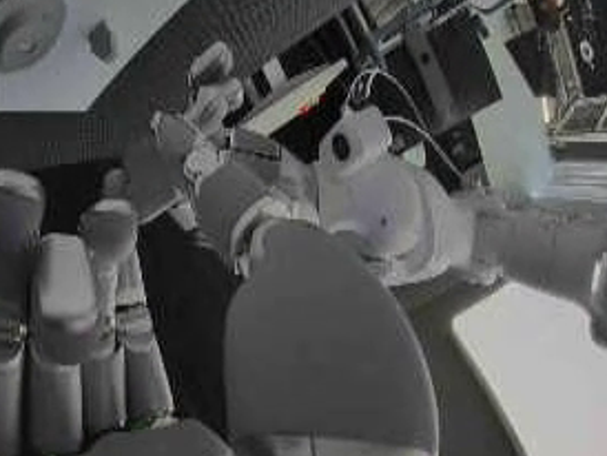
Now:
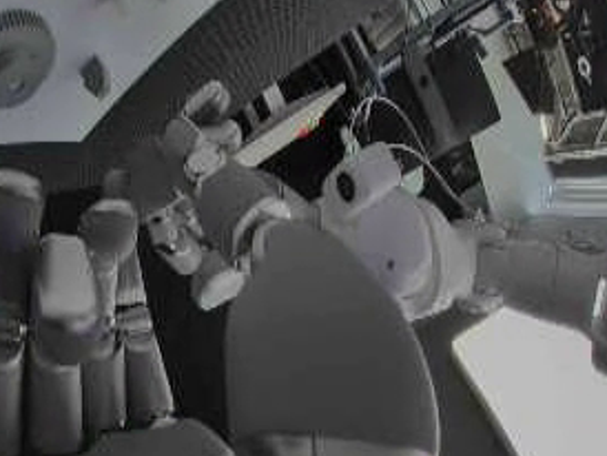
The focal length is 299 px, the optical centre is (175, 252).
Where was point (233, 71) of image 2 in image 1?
[236, 40]
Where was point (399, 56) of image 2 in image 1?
[400, 33]
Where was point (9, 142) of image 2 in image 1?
[18, 110]
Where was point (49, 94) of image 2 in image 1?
[59, 57]
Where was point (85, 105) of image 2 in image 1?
[92, 70]
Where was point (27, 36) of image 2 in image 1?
out of view
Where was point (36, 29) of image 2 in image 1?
out of view
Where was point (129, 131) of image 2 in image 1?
[133, 101]
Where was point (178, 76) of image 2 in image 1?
[181, 45]
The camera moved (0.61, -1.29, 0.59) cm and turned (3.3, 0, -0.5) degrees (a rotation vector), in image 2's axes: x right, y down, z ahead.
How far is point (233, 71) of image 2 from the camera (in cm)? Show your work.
Match in image 1: (236, 40)
Lens distortion: too large to triangulate
Depth ≈ 42.0 cm
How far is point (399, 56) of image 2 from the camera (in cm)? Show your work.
Match in image 1: (400, 33)
Lens distortion: too large to triangulate
Depth ≈ 88.5 cm
